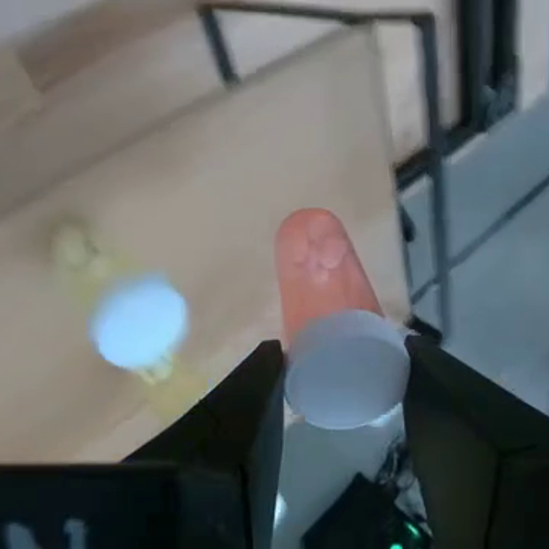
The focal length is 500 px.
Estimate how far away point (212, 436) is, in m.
0.064
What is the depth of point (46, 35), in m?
0.269
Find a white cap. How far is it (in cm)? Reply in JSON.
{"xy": [139, 321], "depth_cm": 13.1}
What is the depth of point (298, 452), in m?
2.274
